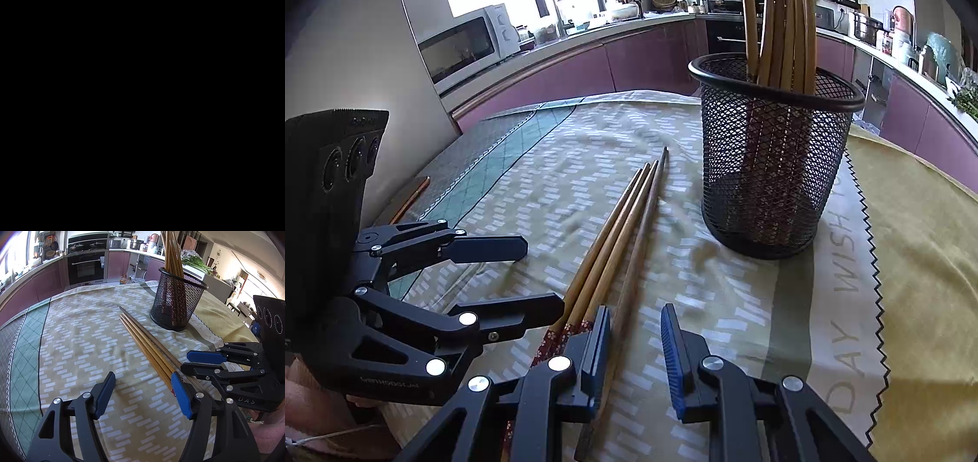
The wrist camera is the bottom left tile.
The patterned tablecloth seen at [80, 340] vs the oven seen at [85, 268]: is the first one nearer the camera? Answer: yes
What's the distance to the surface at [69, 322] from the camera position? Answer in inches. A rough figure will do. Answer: about 6 in
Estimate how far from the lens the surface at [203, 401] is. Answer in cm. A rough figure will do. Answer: about 6 cm
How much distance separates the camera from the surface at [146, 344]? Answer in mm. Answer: about 158 mm
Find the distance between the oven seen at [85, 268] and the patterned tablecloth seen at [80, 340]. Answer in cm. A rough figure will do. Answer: about 228 cm
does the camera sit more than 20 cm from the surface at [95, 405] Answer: no
